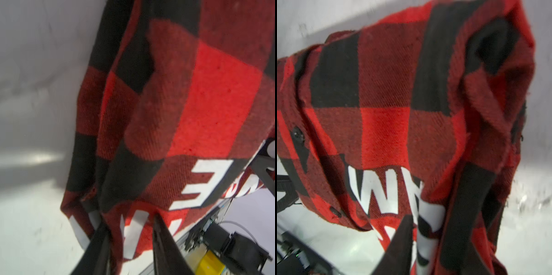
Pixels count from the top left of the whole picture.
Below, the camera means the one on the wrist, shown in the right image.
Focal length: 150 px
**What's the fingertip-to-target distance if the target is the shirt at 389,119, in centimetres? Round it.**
6 centimetres

